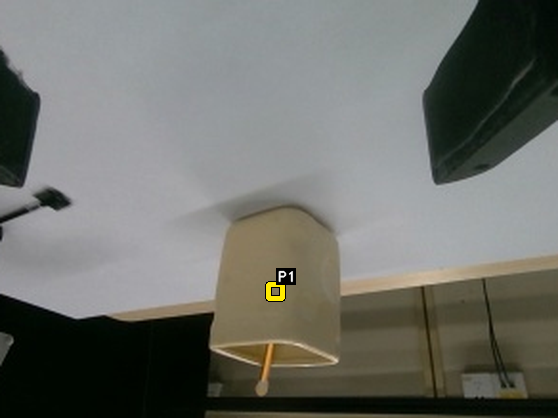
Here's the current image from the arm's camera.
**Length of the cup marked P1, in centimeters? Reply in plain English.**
About 13.7 cm.

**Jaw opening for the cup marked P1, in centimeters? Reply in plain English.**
9.8 cm or so.

